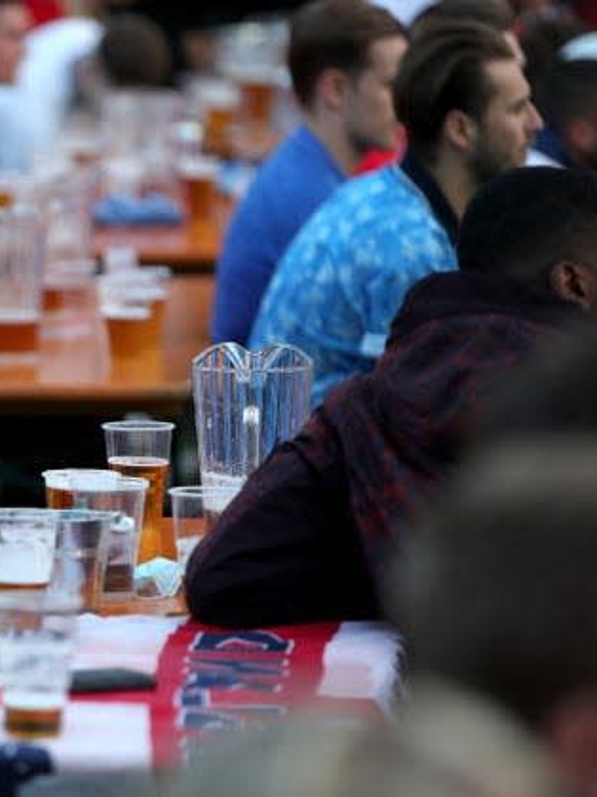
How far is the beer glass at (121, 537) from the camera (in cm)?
606.6
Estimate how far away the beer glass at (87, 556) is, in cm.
557.4
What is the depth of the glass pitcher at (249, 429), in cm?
677.3
